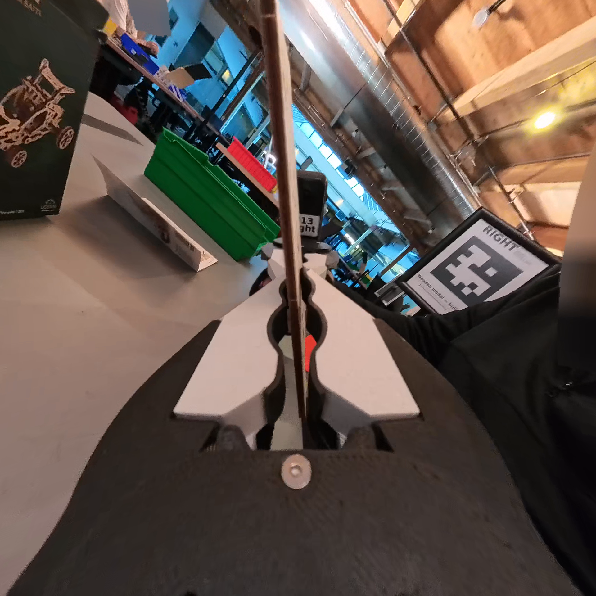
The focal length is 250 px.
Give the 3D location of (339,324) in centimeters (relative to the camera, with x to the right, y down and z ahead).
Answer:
(1.5, 1.0, 9.3)

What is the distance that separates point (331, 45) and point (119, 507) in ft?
16.472

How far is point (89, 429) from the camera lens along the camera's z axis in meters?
0.154

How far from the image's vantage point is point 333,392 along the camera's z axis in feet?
0.224

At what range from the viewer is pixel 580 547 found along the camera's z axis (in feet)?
0.635

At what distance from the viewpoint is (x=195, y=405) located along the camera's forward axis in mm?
65

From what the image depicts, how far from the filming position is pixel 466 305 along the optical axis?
0.698 m

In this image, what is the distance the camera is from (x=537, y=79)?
2.277 metres

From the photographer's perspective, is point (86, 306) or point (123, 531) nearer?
point (123, 531)

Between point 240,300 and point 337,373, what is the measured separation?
1.247 feet

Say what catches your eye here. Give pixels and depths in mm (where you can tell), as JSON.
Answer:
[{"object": "green bin", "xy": [206, 197], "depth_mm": 526}, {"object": "thin wooden parts sheet", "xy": [283, 161], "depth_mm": 80}, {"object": "folded leaflet", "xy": [154, 219]}, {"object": "dark kit box", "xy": [35, 106], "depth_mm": 185}]

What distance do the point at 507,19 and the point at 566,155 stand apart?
5.287 feet

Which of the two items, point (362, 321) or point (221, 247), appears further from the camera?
point (221, 247)

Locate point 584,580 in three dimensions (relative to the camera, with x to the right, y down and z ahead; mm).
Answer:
(213, 211, 187)

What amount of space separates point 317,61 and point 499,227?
14.681ft

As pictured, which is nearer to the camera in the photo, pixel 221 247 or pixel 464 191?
pixel 221 247

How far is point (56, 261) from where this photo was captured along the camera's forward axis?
0.222 meters

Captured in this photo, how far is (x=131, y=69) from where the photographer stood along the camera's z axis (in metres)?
2.223
